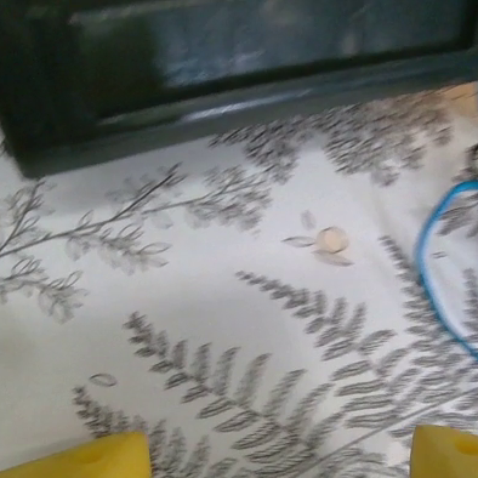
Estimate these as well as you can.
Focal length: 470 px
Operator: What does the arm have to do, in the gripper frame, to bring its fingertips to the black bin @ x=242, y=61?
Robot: 0.7 centimeters left, then 7.0 centimeters up, then 3.4 centimeters forward
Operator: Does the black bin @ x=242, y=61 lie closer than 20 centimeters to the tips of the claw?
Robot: yes
